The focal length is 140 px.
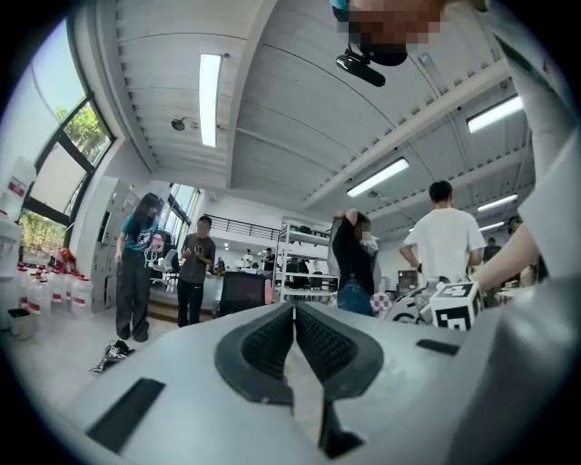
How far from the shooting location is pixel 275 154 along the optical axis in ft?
6.876

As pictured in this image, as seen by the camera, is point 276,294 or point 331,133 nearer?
point 331,133

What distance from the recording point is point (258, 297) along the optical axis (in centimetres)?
142.1

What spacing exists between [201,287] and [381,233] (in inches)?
232.77

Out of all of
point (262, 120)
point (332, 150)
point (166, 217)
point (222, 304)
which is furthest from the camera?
point (166, 217)

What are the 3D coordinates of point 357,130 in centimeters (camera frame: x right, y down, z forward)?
(89.4, -140.4, 149.2)

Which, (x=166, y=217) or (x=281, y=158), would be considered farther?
(x=166, y=217)

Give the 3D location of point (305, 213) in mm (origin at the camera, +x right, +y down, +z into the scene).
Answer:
(389, -538, 3724)

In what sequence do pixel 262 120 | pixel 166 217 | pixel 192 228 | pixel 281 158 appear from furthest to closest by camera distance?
pixel 192 228 > pixel 166 217 > pixel 281 158 > pixel 262 120

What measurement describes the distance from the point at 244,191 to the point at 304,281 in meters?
2.832

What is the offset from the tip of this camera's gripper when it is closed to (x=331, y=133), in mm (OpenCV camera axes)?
(555, -1441, 1508)

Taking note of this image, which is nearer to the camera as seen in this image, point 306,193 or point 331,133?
point 331,133

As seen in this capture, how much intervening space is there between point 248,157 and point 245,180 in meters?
0.698

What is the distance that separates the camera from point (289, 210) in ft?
11.543

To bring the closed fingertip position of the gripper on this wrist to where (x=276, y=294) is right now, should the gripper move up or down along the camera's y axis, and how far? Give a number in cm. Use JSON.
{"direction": "down", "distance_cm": 122.2}

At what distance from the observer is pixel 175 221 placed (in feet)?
14.609

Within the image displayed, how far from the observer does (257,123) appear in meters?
1.540

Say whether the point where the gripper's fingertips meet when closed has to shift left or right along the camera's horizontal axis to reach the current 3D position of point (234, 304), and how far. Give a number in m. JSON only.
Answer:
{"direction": "left", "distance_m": 0.602}

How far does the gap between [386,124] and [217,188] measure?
10.732 ft

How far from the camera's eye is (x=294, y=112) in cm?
136.8

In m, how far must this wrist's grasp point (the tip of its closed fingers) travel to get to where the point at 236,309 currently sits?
1.494

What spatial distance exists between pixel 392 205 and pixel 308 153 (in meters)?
2.711

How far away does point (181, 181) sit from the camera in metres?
2.425

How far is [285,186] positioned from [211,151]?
165.5 centimetres

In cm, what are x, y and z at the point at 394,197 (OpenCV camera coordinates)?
(250.0, -87.2, 280.4)

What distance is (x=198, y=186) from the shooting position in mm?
2670

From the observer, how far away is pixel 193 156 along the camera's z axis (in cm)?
207.7
